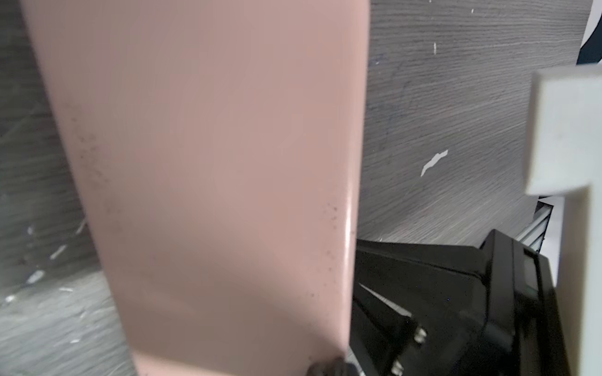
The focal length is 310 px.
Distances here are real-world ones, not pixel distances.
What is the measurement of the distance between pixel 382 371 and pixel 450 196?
0.578 ft

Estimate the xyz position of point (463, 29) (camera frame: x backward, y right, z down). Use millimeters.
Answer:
(-202, 107, -96)

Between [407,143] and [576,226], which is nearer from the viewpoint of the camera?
[576,226]

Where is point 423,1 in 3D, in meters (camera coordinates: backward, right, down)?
(-0.172, 0.068, -0.095)

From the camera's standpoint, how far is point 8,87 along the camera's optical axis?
0.087 meters

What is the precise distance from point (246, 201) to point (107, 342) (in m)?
0.089

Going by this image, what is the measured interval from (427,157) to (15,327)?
223 mm

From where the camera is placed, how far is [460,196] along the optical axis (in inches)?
10.55

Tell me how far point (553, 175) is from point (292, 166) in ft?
0.199

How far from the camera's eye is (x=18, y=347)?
0.102m

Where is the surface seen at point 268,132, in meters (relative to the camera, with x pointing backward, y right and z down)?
(-0.067, -0.007, -0.011)

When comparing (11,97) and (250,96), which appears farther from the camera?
(11,97)

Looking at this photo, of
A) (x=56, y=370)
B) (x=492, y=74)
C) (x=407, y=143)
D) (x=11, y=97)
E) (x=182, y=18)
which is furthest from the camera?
(x=492, y=74)

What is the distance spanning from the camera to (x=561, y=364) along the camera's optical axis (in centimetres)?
7.5

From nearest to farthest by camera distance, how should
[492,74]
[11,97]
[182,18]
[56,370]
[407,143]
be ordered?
[182,18] < [11,97] < [56,370] < [407,143] < [492,74]

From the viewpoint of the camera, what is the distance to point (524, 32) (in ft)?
0.842

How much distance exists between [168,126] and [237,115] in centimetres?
1.6

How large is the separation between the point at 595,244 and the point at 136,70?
0.355ft

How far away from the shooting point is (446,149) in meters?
0.231

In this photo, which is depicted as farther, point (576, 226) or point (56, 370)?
point (56, 370)

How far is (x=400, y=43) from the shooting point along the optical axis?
17.0 cm

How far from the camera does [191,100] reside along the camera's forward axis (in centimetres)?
6.7

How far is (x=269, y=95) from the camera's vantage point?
2.53 inches
